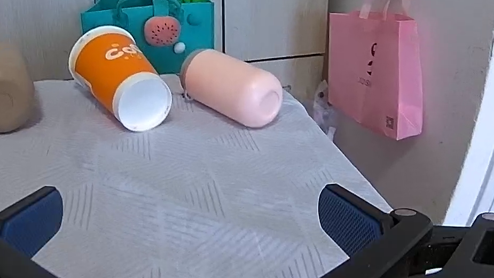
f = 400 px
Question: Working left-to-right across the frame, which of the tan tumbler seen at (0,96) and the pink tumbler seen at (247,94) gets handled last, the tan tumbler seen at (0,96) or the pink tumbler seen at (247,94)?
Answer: the pink tumbler

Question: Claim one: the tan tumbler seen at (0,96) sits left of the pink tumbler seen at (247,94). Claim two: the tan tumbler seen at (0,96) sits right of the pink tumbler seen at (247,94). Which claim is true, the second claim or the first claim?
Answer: the first claim

